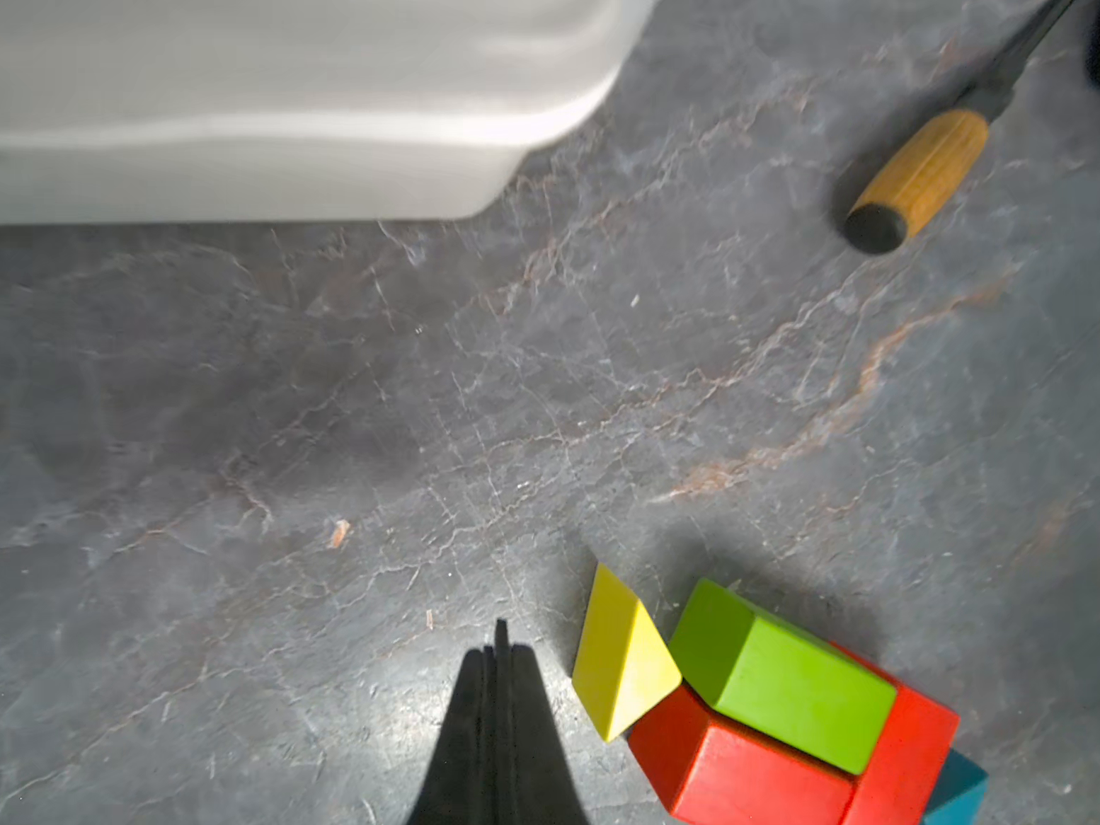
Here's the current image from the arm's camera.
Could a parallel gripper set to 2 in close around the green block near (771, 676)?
yes
